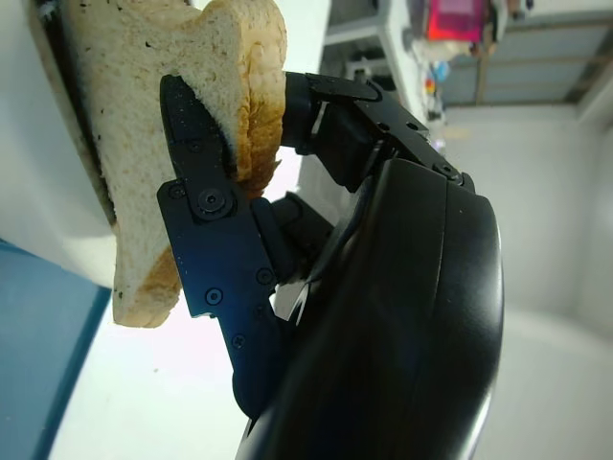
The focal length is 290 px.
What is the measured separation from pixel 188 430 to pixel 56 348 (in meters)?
0.258

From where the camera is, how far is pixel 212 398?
1.531 feet

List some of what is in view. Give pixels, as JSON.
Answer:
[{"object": "bread", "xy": [145, 126]}]

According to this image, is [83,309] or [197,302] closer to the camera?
[197,302]

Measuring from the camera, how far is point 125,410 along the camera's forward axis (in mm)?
341

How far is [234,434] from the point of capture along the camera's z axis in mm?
529

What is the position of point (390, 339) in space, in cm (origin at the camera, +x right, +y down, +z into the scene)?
(1.7, 2.1, 5.5)

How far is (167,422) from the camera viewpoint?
396mm

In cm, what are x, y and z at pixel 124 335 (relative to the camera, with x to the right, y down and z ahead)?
(-19.9, 12.5, 32.8)

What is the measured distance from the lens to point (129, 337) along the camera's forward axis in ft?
1.098

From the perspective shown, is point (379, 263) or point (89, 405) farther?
point (89, 405)

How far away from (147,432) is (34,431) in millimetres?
145

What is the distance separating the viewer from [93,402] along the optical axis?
1.003 feet

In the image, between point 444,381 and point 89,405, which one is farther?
point 89,405

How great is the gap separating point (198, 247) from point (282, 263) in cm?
2.2

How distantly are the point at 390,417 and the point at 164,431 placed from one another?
471 millimetres

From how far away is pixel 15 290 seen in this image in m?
0.241

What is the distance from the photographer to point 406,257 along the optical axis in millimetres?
62
